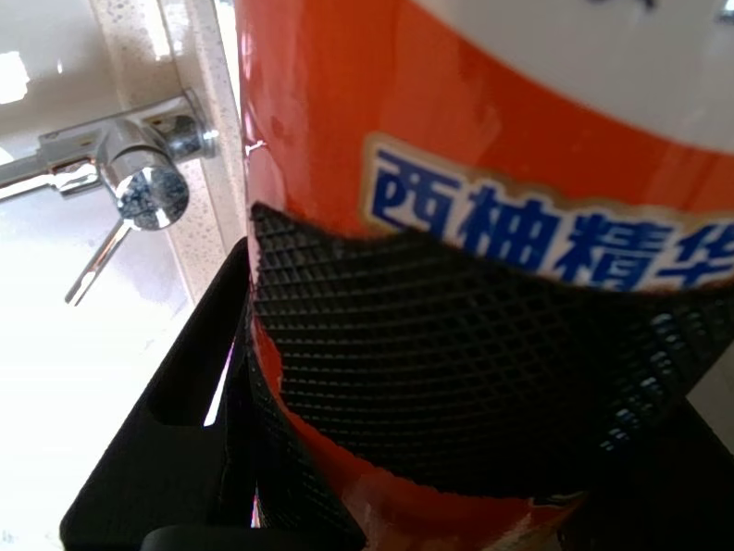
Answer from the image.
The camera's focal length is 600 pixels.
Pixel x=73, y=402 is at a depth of 58.4 cm.
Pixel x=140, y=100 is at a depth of 45.2 cm.
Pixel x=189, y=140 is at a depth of 40.3 cm.
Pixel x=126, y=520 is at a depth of 7.1 cm.
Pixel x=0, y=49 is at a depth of 39.1 cm.
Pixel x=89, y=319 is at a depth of 54.2 cm.
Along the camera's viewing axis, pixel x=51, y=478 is 62.0 cm out.
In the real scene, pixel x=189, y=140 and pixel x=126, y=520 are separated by 36.6 cm, point to point.
